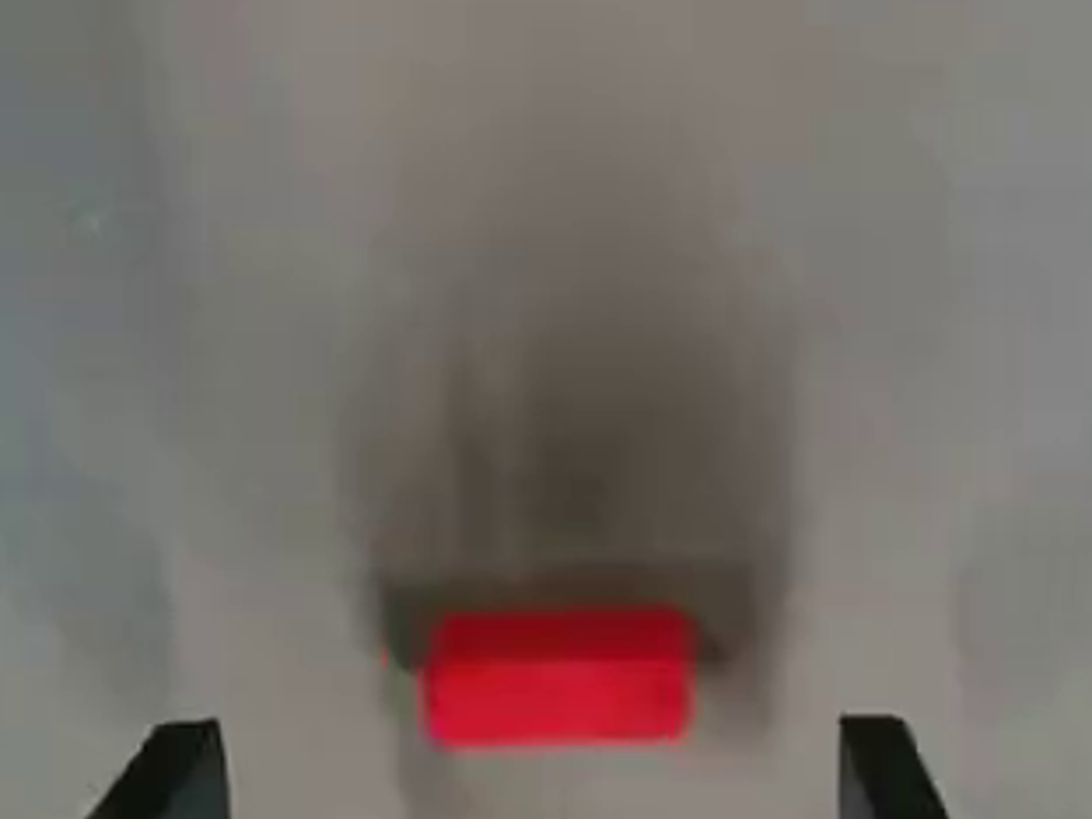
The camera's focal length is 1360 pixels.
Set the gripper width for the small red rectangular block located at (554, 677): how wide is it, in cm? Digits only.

1.5

